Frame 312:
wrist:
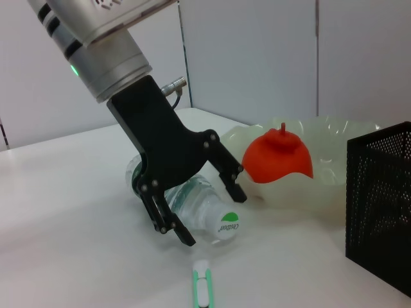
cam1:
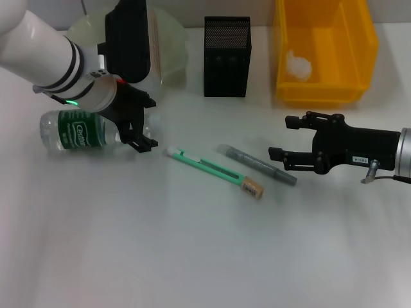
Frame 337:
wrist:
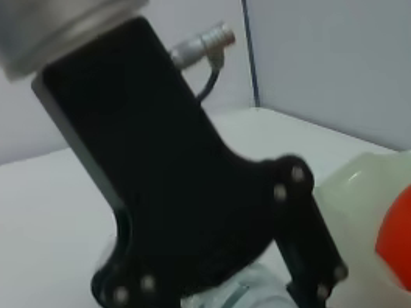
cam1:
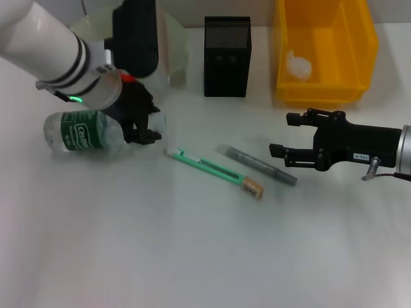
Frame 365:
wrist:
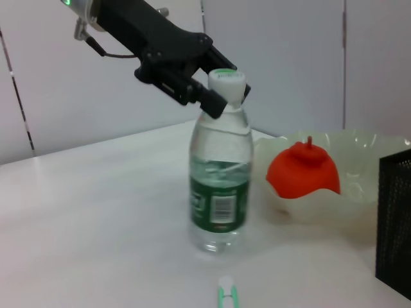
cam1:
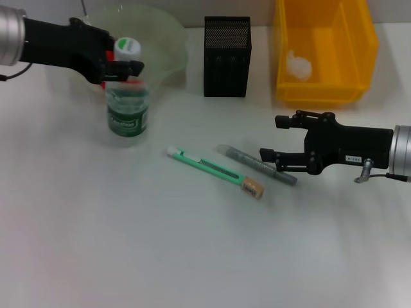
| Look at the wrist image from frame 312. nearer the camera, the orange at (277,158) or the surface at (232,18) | the orange at (277,158) |
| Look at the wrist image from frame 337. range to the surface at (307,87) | 32.7 inches |
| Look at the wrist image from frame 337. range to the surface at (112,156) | 12.4 inches |
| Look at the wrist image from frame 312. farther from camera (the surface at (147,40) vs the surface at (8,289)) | the surface at (147,40) |
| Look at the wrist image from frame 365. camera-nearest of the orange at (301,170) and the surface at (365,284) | the surface at (365,284) |
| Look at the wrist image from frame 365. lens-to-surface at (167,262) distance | 15.1 inches |
